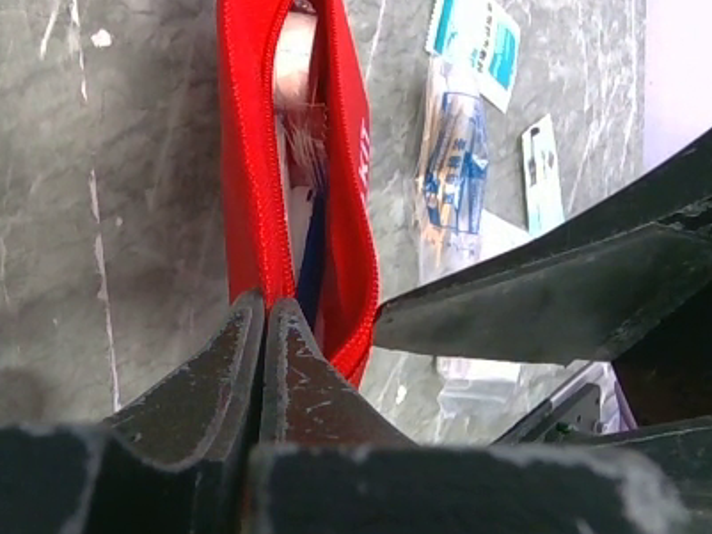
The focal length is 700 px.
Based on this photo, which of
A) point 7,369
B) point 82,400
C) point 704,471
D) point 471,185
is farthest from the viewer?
point 471,185

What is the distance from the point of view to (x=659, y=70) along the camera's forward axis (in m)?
0.69

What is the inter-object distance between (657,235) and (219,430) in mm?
117

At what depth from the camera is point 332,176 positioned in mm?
185

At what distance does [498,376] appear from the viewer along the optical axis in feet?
1.39

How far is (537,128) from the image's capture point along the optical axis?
1.586ft

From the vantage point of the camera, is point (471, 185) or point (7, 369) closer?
point (7, 369)

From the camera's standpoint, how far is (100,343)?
0.23 meters

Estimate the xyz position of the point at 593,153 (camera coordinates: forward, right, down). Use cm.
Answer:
(58.2, 19.4, -9.4)

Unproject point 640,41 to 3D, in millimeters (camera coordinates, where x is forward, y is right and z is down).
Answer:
(652, 262, -209)

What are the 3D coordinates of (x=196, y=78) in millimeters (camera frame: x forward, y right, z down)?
(251, -59, -70)

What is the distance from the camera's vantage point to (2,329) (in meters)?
0.20

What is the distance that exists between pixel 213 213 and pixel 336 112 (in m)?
0.09

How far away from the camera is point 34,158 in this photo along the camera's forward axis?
0.674 ft

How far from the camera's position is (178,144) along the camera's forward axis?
0.25 m

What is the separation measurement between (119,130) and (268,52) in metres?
0.08

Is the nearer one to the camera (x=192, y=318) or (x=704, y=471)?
(x=704, y=471)

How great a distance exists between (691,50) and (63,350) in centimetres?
66.1

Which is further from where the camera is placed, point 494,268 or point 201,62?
point 201,62

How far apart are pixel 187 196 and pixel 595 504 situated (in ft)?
0.77

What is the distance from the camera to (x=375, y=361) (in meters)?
0.36

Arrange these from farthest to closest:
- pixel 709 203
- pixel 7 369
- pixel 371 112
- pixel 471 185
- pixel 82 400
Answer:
pixel 471 185 → pixel 371 112 → pixel 82 400 → pixel 7 369 → pixel 709 203

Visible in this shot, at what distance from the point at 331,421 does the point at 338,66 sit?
13.5 cm
